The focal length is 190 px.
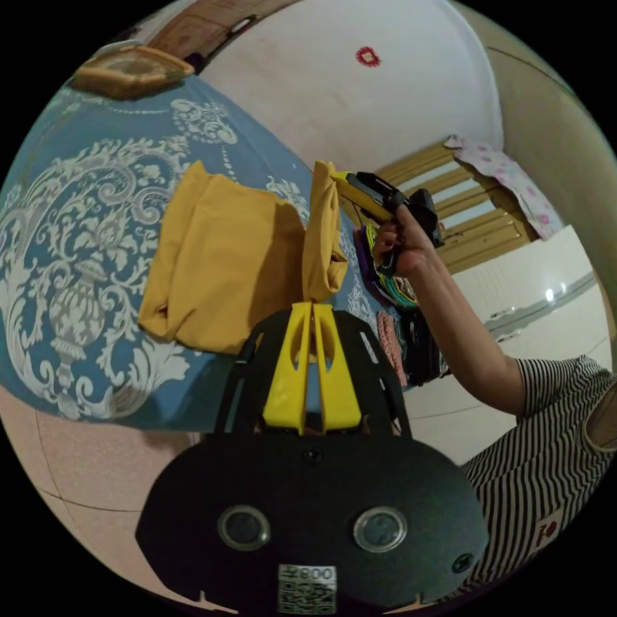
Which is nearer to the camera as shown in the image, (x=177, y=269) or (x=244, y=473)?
(x=244, y=473)

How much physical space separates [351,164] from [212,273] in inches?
127.83

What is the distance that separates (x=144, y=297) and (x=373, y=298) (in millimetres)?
1081

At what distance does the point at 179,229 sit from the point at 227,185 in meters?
0.168

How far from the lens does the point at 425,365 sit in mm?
1125

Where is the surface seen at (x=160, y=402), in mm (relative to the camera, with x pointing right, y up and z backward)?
(-187, -118, -178)

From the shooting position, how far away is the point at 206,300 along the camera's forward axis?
267 millimetres

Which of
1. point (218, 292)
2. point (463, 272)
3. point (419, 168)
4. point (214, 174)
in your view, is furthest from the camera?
point (419, 168)

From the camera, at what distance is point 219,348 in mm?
265

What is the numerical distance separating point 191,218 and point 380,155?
3.302 metres

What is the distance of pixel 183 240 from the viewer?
0.858 ft

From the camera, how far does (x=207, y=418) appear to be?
220mm

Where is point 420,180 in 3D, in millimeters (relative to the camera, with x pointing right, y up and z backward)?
(1601, 1841, -2070)

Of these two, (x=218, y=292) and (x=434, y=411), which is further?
(x=434, y=411)

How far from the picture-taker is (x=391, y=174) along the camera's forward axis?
238.6cm

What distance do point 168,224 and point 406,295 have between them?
1.174 metres

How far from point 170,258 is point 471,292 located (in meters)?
2.173

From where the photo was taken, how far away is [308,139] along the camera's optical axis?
6.723 ft

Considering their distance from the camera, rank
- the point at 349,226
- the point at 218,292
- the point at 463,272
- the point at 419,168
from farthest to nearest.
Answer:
the point at 419,168 → the point at 463,272 → the point at 349,226 → the point at 218,292

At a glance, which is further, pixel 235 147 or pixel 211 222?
pixel 235 147

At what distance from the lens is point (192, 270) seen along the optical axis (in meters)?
0.261

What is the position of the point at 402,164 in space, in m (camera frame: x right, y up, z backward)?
(1.484, 2.314, -2.278)

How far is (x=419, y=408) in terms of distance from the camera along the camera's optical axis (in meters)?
1.593
